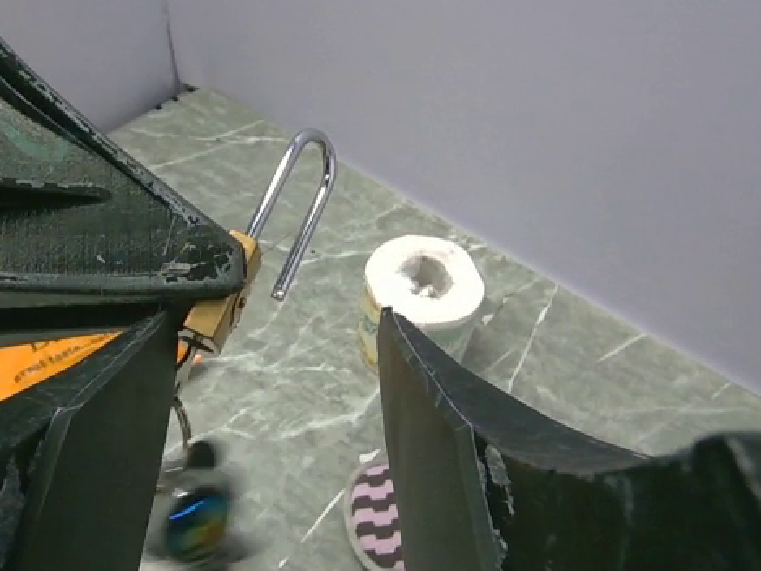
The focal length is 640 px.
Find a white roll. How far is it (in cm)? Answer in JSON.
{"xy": [424, 276], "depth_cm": 54.1}
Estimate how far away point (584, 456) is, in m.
0.065
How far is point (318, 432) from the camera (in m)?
0.539
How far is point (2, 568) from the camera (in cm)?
6.5
